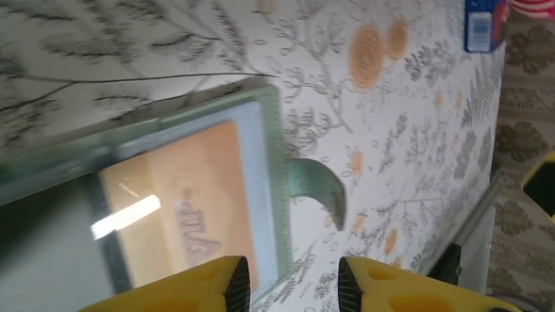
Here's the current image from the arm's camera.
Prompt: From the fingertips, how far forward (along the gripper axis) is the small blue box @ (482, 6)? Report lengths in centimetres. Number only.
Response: 27.5

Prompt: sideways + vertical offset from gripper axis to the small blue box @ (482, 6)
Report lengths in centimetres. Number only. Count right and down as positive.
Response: +17.1, -3.6

